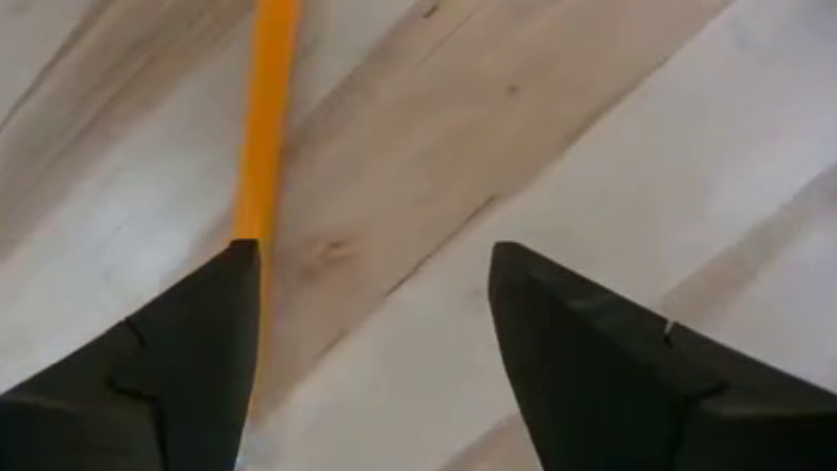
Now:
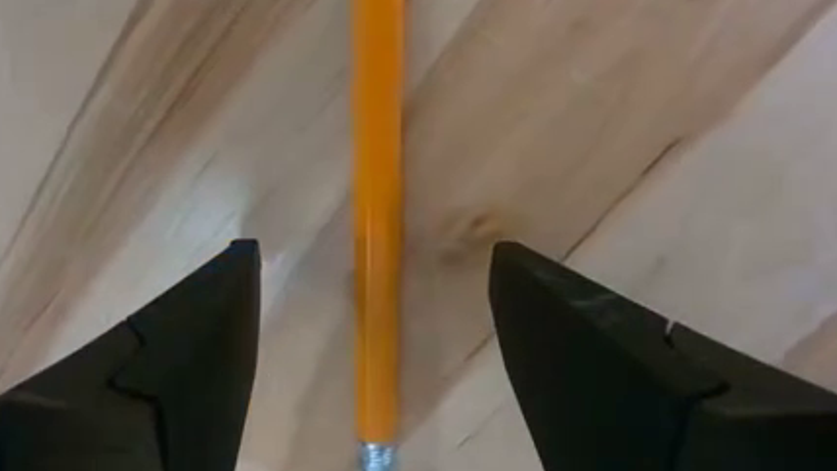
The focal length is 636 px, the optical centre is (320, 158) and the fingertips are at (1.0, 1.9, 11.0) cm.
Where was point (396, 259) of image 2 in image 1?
[270, 268]
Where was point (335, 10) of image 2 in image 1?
[234, 64]
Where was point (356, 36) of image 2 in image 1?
[248, 89]
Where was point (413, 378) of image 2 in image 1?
[271, 371]
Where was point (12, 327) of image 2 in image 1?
out of view
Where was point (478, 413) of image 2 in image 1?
[321, 405]
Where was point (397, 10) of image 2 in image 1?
[286, 70]
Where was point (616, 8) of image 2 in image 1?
[453, 92]
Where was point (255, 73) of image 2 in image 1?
[163, 106]
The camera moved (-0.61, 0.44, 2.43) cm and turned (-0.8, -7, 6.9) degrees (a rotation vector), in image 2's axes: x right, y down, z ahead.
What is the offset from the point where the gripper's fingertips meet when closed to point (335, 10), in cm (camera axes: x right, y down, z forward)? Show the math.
Same point in image 1: (234, 64)
Lens distortion: small
With the camera's turn undone = (234, 64) rotated by (0.8, 7, -6.9) degrees = (301, 62)
Shift in y = 62 - 10 = 52 px
Pixels from centre = 62 - 158 = -96 px
Depth = (focal length × move down - pixels from centre × move ahead) / shift = (636 × 0.44 - (-96) × 2.43) / 52 = (279.84 - (-233.28)) / 52 = 513.12 / 52 = 9.9 cm
Right of the camera = (x - centre x) × depth / focal length = (335 - 320) × 9.9 / 636 = 0.2 cm
Down from the camera = (y - centre y) × depth / focal length = (10 - 158) × 9.9 / 636 = -2.3 cm
From the fingertips = (right, down, depth) - fingertips = (0.2, -2.3, 9.9) - (1.0, 1.9, 11.0) = (-0.8, -4.2, -1.1) cm
Is that point where the fingertips would close? no
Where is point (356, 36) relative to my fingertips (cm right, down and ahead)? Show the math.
Same point in image 1: (248, 89)
Lens distortion: small
With the camera's turn undone = (248, 89) rotated by (0.8, 7, -6.9) degrees = (318, 85)
Shift in y = 85 - 36 = 49 px
Pixels from centre = 85 - 158 = -73 px
Depth = (focal length × move down - pixels from centre × move ahead) / shift = (636 × 0.44 - (-73) × 2.43) / 49 = (279.84 - (-177.39)) / 49 = 457.23 / 49 = 9.3 cm
Right of the camera = (x - centre x) × depth / focal length = (356 - 320) × 9.3 / 636 = 0.5 cm
Down from the camera = (y - centre y) × depth / focal length = (36 - 158) × 9.3 / 636 = -1.8 cm
From the fingertips = (right, down, depth) - fingertips = (0.5, -1.8, 9.3) - (1.0, 1.9, 11.0) = (-0.5, -3.7, -1.7) cm
Is that point where the fingertips would close? no
